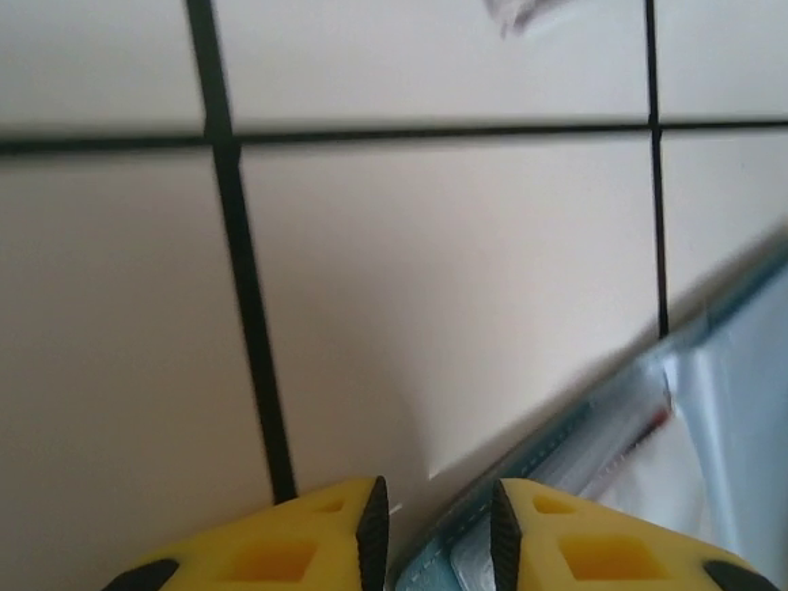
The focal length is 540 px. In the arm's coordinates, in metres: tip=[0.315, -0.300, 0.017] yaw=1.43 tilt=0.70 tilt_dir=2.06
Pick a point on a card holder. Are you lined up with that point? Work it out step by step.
Card holder: pixel (761, 387)
Going straight down, the gripper lands at: (416, 487)
Offset right in the image ≈ 0.114 m
Offset up in the image ≈ 0.006 m
Image right, in the arm's axes = (cos(yaw), sin(yaw)) = (cos(1.43), sin(1.43)) = (0.140, 0.990)
Image up, in the arm's axes = (-sin(yaw), cos(yaw)) = (-0.990, 0.140)
Move = offset right × image right + offset up × image up = 0.114 × (0.140, 0.990) + 0.006 × (-0.990, 0.140) = (0.010, 0.114) m
Target = tip + move = (0.315, -0.300) + (0.010, 0.114) = (0.325, -0.186) m
Distance to move = √(0.010² + 0.114²) = 0.114 m
Lined up (within 0.02 m)? 0.114 ≥ 0.02, so no
